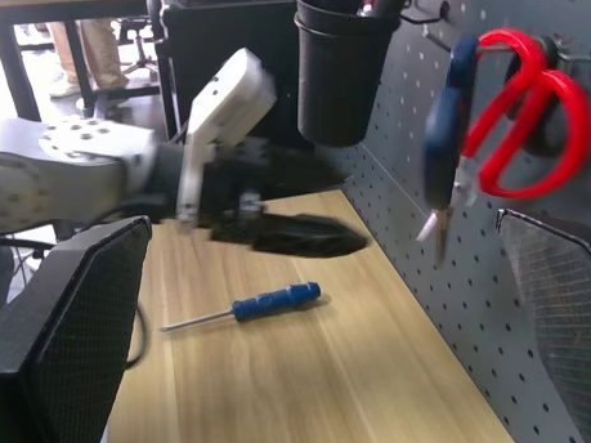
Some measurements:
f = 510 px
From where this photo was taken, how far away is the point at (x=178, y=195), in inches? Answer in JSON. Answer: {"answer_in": 11.9}
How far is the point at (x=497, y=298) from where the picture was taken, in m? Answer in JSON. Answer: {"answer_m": 0.367}
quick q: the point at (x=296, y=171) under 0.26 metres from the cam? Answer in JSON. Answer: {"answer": false}
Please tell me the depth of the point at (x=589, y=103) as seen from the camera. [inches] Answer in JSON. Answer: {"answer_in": 10.0}
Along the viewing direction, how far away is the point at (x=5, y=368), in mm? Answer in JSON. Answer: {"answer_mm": 59}
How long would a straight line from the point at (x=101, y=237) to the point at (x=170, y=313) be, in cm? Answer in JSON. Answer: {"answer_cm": 41.5}
